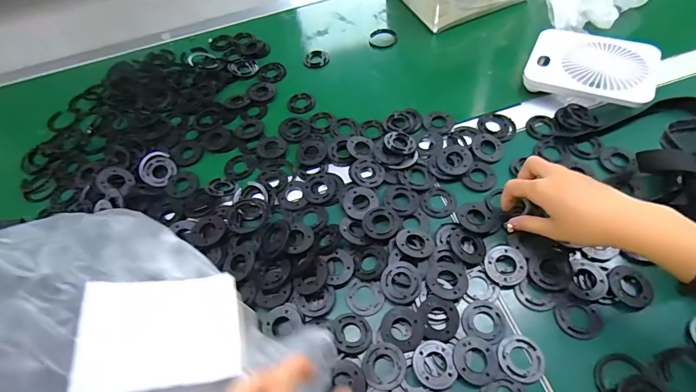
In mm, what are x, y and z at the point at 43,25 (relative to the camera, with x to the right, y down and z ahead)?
(-1290, -721, 1573)

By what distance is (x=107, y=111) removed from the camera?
629 mm

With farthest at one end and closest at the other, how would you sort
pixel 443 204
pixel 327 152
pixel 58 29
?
pixel 58 29
pixel 327 152
pixel 443 204

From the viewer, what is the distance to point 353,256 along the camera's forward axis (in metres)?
0.44

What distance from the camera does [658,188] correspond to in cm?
44.2

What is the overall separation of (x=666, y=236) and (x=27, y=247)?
1.663 ft

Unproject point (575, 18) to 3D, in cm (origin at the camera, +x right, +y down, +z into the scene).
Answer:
(37.3, -29.1, 60.8)

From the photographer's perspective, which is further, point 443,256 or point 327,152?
point 327,152

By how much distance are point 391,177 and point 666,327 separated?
1.098 feet

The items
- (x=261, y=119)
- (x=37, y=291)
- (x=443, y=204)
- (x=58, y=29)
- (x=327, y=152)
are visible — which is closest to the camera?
(x=37, y=291)

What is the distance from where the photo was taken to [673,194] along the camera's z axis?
432mm

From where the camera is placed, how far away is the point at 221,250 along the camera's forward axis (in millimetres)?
462

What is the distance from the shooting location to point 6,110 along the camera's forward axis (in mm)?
1203

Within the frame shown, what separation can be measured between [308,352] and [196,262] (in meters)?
0.12

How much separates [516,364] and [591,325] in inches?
3.67

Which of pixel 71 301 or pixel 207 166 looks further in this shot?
pixel 207 166

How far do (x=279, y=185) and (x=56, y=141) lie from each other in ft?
1.27

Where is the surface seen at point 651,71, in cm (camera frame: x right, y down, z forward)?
(42.1, -17.2, 51.5)

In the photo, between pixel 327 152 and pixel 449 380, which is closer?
pixel 449 380

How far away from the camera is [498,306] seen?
403 mm

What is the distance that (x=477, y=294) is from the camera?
41.4cm

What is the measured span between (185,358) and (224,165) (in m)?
0.33

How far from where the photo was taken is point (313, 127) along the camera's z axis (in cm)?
55.9
